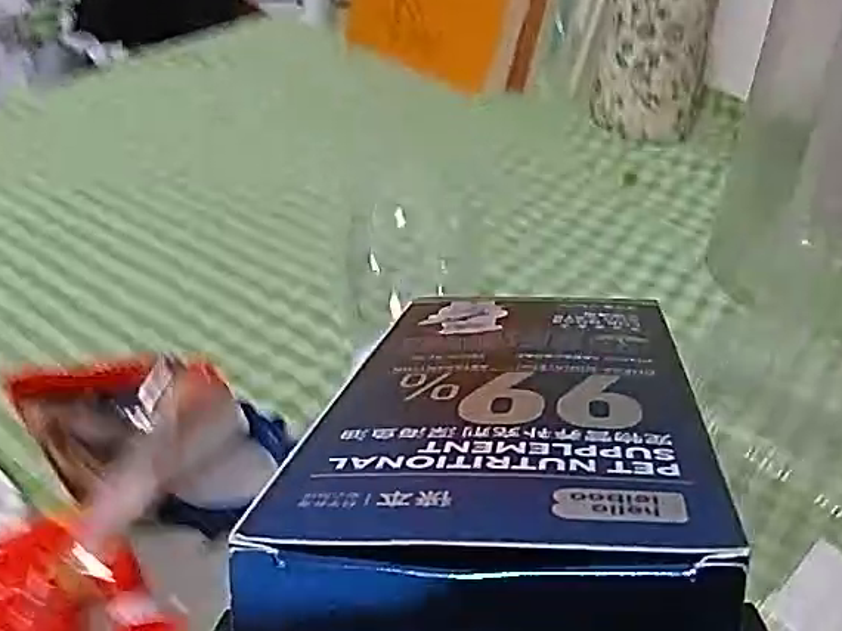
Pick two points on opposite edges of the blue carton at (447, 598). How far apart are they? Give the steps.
True size ≈ 5.7 cm
Edges: (232, 598), (742, 598)
Size in pixels = 742 - 232 = 510 px
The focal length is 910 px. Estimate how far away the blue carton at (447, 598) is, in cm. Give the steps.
Distance = focal length × true size / size in pixels = 910 × 5.7 / 510 = 10.2 cm
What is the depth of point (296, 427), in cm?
33.7
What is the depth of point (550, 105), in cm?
61.7
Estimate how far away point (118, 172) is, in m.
0.47
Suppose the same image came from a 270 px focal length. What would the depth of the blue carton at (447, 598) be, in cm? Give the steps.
Distance = focal length × true size / size in pixels = 270 × 5.7 / 510 = 3.0 cm
